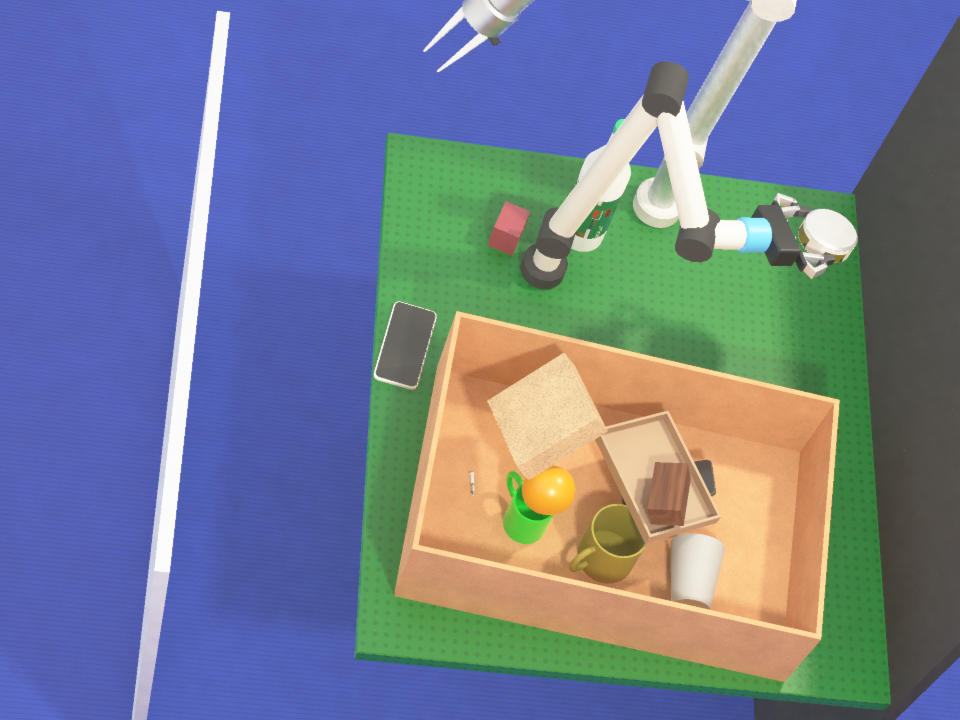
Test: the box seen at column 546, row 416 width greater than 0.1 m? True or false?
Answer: True.
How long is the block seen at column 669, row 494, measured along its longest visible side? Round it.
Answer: 0.1 m.
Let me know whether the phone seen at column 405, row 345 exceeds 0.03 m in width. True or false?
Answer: True.
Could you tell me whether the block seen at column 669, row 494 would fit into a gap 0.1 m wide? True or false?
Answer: True.
